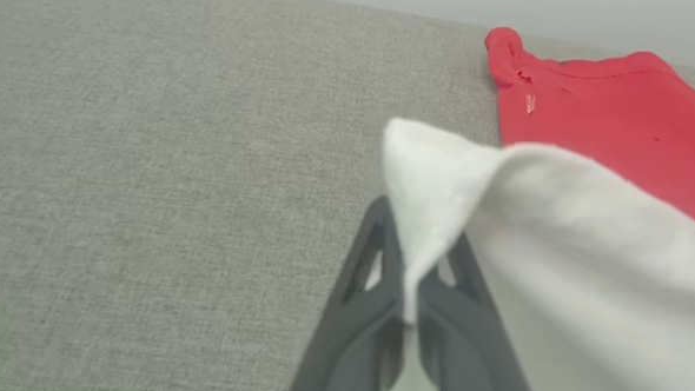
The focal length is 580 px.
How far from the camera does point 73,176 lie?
0.877 feet

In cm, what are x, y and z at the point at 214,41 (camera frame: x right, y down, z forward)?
(-8.0, -9.4, 36.1)

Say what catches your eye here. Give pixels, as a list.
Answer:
- sleeve (664, 318)

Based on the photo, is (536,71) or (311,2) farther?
(311,2)

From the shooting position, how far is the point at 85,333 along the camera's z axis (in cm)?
21.5

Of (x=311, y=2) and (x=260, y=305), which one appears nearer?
(x=260, y=305)

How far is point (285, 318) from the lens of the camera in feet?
0.728

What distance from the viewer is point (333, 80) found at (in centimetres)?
33.8

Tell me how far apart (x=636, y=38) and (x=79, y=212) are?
1.891ft

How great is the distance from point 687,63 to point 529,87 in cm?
38.7

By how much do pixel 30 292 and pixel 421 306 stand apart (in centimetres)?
19.4

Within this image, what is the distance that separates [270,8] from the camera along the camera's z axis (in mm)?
408

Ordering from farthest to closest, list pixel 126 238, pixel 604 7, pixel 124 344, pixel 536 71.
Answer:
pixel 604 7 → pixel 536 71 → pixel 126 238 → pixel 124 344

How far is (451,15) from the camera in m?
0.610

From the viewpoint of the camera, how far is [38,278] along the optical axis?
0.230m

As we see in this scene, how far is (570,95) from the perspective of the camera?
13.72 inches

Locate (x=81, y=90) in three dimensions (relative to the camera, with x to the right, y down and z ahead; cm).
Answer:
(-13.5, -5.4, 31.3)

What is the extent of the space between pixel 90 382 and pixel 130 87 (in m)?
0.167
